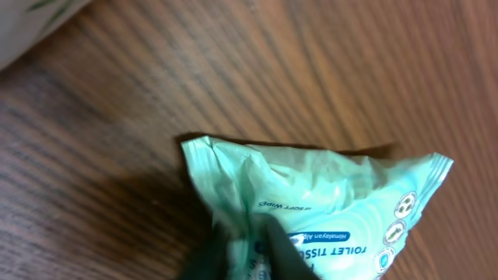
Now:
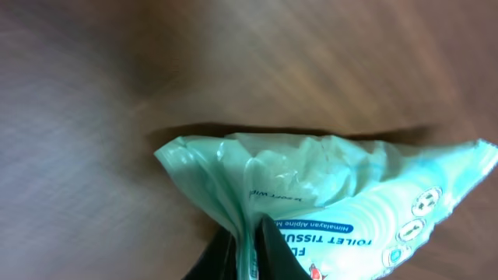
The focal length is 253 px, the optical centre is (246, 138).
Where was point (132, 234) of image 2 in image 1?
out of view
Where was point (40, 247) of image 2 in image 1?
out of view
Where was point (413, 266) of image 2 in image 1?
out of view
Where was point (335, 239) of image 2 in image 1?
moved
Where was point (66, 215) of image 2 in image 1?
out of view
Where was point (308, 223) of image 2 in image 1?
moved
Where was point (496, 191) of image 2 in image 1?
[418, 261]
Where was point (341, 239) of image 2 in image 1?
moved
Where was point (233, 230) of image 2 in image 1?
on the gripper
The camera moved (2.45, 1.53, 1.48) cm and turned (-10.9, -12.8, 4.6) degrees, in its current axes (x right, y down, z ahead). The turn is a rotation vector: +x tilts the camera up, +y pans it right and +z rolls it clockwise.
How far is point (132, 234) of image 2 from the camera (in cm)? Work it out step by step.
Match in image 1: out of view, so can't triangulate
Depth by eye ≈ 10.2 cm
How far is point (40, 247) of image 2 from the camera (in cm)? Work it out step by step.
Match in image 1: out of view, so can't triangulate
Depth by eye ≈ 9.3 cm
